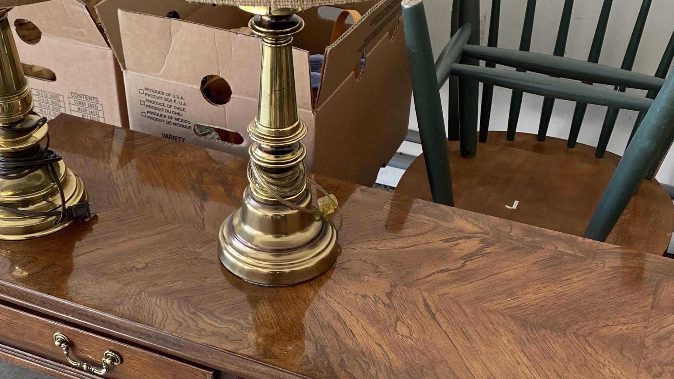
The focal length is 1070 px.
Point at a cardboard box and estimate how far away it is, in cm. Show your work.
Position in the image: (225, 79)
Opposite edges: (114, 52), (409, 104)
Span in pixels = sqrt((409 - 114)^2 + (104 - 52)^2) = 300 px
Actual span ≈ 49.2 cm
Depth = focal length * actual span / span in pixels = 1070 * 49.2 / 300 = 175.5 cm
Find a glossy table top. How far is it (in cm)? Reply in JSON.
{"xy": [378, 307], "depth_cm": 141.1}
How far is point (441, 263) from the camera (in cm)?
148.0
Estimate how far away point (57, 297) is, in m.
1.44
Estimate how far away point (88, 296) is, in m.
1.44
